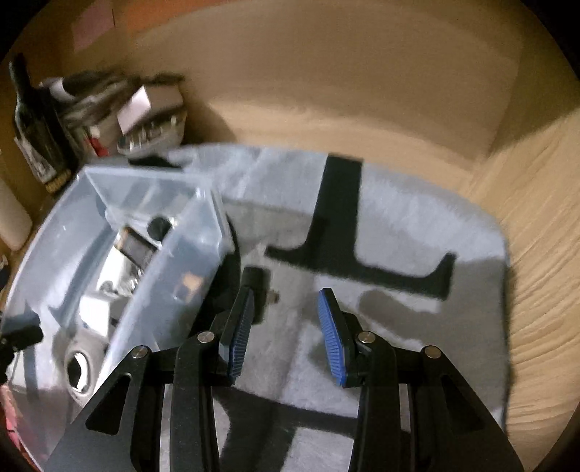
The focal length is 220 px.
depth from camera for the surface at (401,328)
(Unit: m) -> 0.139 metres
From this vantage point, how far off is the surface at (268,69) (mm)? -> 206 millimetres
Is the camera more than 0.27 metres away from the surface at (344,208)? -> no
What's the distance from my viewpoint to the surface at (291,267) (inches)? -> 6.7 inches
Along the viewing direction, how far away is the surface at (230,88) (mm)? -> 234 millimetres
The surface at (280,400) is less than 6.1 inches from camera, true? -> yes
